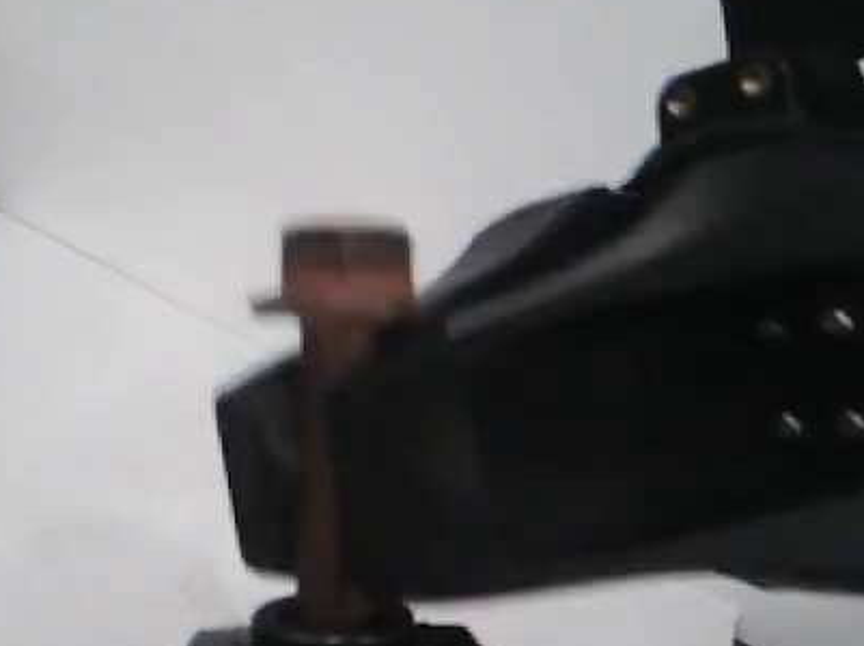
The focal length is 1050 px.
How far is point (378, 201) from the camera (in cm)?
66.2
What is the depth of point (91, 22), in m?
0.678
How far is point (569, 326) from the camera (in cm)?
10.7
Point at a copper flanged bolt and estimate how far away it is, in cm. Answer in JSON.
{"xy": [347, 270], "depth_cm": 11.1}
